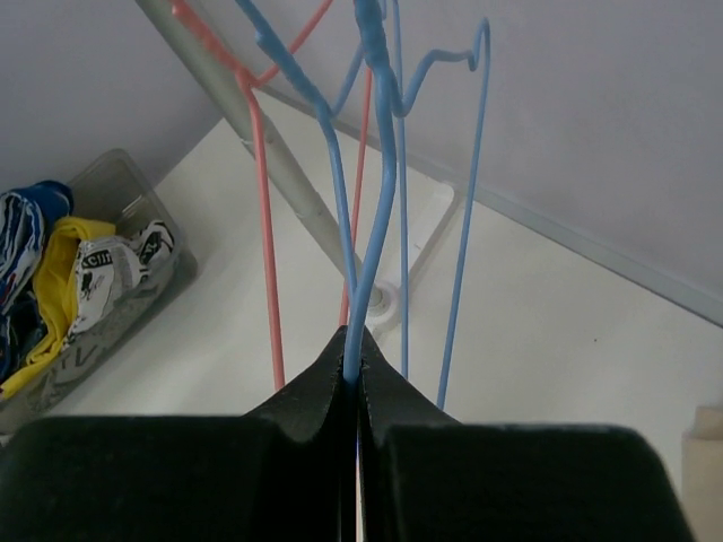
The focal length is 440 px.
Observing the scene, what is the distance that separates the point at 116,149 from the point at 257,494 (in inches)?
32.89

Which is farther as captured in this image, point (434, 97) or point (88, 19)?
point (88, 19)

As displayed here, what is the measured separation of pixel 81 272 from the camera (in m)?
0.501

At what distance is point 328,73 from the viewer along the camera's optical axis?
619mm

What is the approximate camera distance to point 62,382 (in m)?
0.625

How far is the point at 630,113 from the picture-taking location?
344mm

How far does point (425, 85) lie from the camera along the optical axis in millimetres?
495

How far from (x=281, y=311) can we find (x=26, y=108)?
512mm

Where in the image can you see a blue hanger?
(376, 237)

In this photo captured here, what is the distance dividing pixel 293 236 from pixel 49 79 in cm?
45.1

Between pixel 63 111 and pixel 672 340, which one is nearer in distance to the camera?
pixel 672 340

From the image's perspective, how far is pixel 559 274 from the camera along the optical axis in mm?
503

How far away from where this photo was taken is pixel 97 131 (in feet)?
2.477

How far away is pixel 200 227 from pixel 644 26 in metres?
0.630

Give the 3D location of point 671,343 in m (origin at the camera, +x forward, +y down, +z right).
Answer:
(0.438, 0.069, 0.311)

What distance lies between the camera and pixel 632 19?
28.7 cm

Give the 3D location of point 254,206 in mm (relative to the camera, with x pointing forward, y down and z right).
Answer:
(702, -109, -169)

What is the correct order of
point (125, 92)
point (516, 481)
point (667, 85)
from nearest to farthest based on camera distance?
point (516, 481) → point (667, 85) → point (125, 92)
